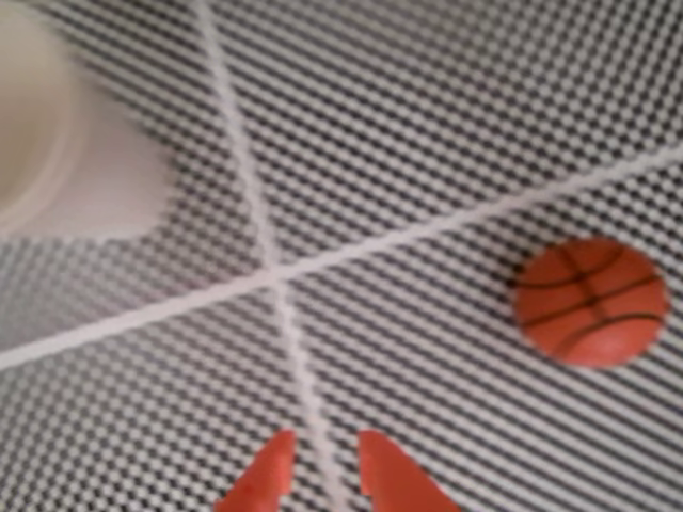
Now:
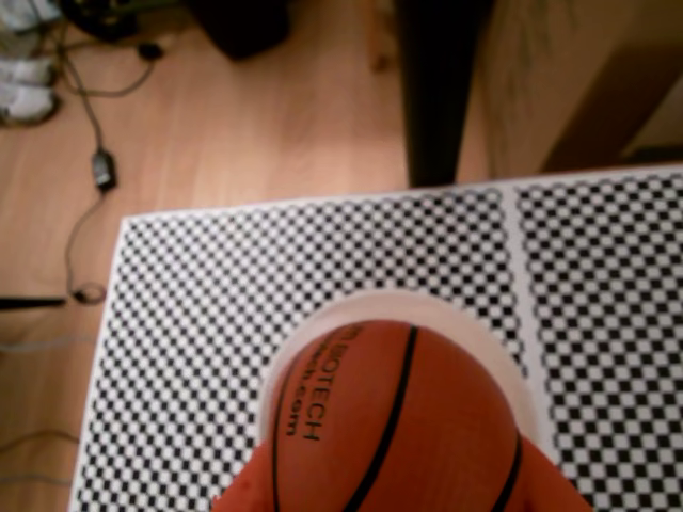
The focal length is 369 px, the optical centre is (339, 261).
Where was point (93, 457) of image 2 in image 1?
out of view
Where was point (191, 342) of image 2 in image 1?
out of view
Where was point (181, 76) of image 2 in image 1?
out of view
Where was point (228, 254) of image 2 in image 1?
out of view
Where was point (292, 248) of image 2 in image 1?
out of view
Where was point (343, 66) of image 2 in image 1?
out of view
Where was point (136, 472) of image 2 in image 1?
out of view
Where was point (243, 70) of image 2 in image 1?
out of view
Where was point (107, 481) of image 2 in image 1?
out of view
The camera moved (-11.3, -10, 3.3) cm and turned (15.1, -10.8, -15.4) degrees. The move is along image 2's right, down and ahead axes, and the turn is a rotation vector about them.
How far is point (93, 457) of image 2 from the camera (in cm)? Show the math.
Match in image 1: out of view, so can't triangulate
Depth by eye ~ 23.2 cm
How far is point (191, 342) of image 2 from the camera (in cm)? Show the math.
Match in image 1: out of view, so can't triangulate
Depth by eye ~ 24.0 cm
